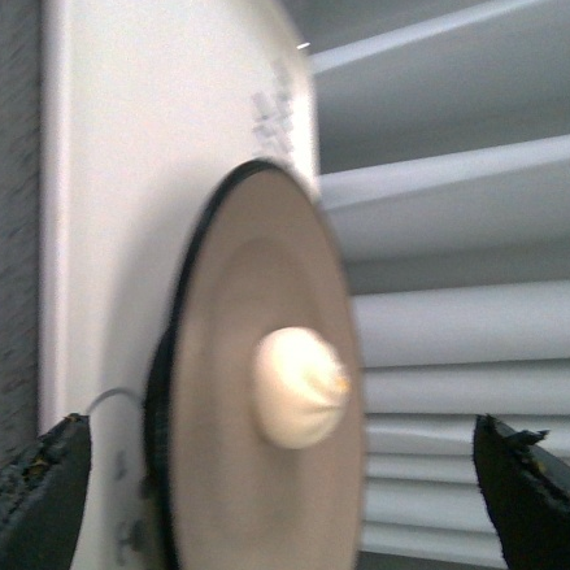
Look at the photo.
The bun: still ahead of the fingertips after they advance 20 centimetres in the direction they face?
no
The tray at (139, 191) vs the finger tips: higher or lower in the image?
In the image, the tray at (139, 191) appears higher than the finger tips.
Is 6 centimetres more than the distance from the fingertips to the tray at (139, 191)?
no
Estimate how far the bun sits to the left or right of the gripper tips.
2.3 centimetres right, more or less.
